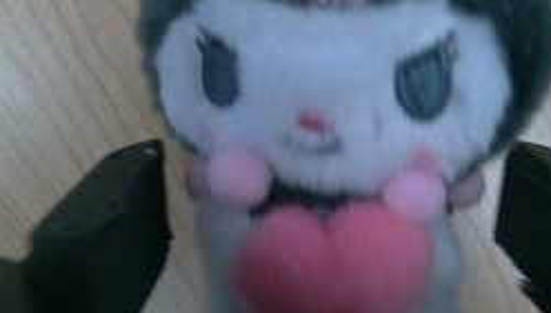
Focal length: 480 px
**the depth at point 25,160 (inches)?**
Depth: 5 inches.

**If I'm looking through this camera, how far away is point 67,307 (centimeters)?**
Close to 7 centimeters.

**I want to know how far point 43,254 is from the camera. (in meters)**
Maybe 0.07 meters.

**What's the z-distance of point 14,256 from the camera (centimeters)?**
The camera is 13 centimeters from point 14,256.

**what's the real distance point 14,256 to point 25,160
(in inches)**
~1 inch

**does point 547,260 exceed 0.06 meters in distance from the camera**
yes

